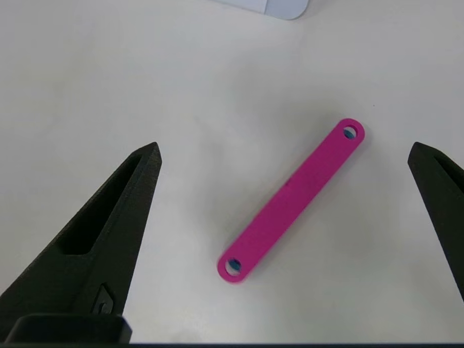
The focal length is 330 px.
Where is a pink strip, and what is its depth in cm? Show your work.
Position in the image: (276, 217)
Endpoints: (223, 278), (358, 122)
Size in the image = √((358 - 223)² + (278 - 122)²) = 206 px
True size ≈ 13.1 cm
Depth = focal length × true size / size in the image = 330 × 13.1 / 206 = 21.0 cm
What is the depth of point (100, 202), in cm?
9.5
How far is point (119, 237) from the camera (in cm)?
9.0
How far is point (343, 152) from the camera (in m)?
0.215
